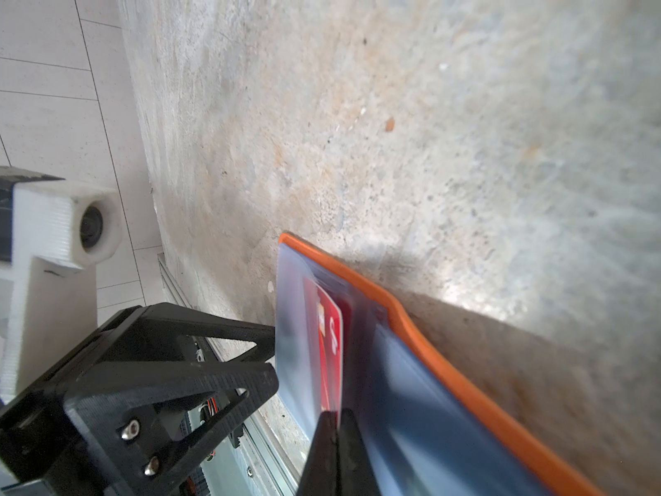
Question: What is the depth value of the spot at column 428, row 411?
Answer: 79 mm

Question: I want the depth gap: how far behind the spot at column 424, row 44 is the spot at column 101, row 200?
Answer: 51 mm

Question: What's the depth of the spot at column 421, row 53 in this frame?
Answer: 75 mm

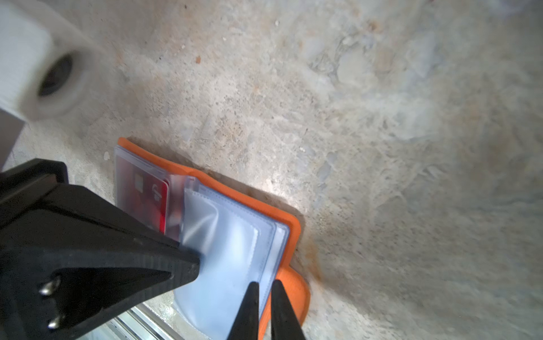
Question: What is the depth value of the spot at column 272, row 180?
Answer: 105 mm

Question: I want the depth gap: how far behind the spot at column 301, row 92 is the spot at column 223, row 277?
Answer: 26 mm

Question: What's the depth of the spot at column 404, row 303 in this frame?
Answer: 92 mm

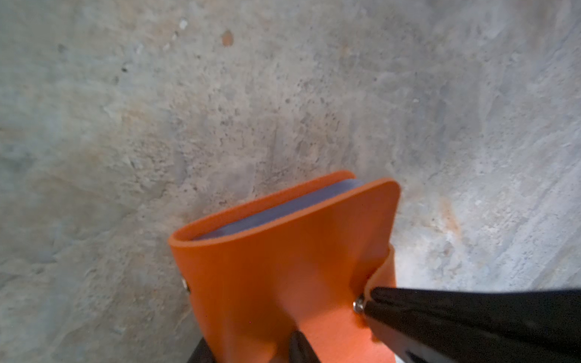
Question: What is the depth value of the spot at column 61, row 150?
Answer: 58 mm

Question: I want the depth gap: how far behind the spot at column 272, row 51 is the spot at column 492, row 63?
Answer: 44 mm

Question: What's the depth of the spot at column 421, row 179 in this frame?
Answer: 120 mm

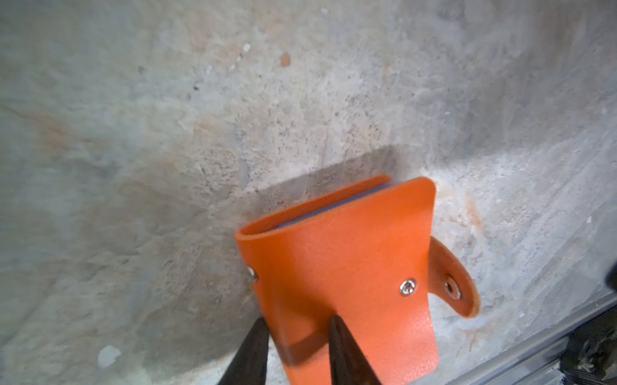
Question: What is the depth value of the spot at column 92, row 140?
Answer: 61 mm

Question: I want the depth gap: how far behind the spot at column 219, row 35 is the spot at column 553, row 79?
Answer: 46 mm

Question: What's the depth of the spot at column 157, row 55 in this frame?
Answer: 60 mm

